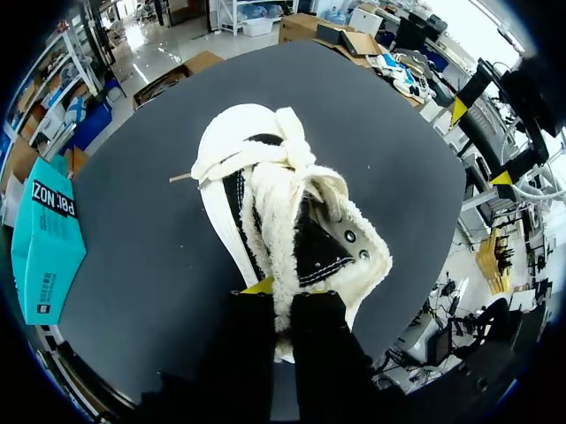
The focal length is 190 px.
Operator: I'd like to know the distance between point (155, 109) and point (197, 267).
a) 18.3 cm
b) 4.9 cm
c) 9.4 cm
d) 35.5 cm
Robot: d) 35.5 cm
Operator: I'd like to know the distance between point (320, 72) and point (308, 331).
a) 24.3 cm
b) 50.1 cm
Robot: b) 50.1 cm
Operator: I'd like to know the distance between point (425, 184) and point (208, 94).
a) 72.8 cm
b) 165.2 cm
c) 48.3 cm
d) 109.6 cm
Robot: c) 48.3 cm
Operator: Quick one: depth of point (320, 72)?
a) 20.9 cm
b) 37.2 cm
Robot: b) 37.2 cm
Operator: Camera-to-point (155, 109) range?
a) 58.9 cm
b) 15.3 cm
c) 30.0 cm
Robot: c) 30.0 cm
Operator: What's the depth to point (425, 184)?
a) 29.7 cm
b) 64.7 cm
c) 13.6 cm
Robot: a) 29.7 cm
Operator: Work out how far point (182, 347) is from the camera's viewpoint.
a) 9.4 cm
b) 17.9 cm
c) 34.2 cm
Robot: b) 17.9 cm
